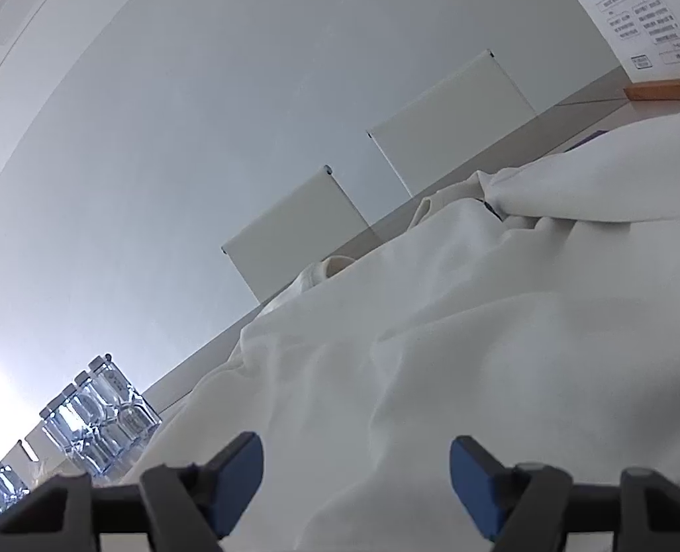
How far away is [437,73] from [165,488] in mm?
2432

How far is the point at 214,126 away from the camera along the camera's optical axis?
2.520 m

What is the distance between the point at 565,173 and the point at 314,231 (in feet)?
3.377

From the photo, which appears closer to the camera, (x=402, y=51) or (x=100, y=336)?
(x=402, y=51)

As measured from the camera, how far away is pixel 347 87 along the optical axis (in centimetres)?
233.7

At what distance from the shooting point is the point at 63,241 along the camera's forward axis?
2.914 m

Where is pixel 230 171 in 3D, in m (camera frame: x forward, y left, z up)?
(2.576, 0.579, 0.561)

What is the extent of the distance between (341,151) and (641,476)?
2.451 meters

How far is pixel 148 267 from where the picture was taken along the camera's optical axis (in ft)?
9.342

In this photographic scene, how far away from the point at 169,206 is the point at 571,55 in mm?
2271

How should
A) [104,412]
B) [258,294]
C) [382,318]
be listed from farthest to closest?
[258,294], [104,412], [382,318]

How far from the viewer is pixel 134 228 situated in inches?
109.81

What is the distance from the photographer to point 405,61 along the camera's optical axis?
224.8cm

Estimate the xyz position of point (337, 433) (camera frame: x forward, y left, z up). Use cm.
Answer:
(30.9, 0.2, -10.0)

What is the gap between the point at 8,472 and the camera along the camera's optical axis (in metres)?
0.972

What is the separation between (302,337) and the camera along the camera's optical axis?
19.29 inches

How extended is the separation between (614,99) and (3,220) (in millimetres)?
3633

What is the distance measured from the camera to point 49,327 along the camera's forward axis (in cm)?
314.8

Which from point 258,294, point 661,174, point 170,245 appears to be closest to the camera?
point 661,174

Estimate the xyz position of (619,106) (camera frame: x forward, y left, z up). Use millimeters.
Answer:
(621, -404, 262)

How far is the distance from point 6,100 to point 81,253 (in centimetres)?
120.0

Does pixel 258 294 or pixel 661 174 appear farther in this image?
pixel 258 294

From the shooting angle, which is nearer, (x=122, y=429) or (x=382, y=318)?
(x=382, y=318)
